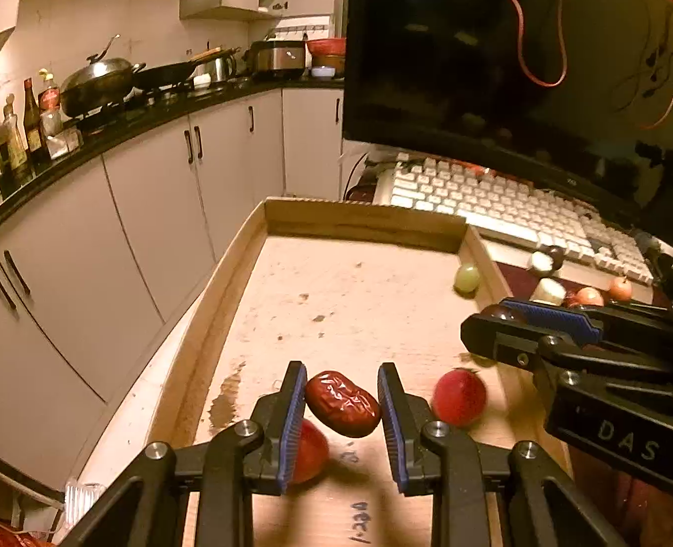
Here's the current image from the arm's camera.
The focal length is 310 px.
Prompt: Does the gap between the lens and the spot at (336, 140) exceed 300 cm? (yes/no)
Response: No

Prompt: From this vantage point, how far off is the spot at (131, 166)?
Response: Around 70.7 cm.

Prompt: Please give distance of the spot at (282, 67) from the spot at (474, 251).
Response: They're about 158.7 cm apart.

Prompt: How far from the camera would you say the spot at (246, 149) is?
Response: Looks like 129.2 cm.

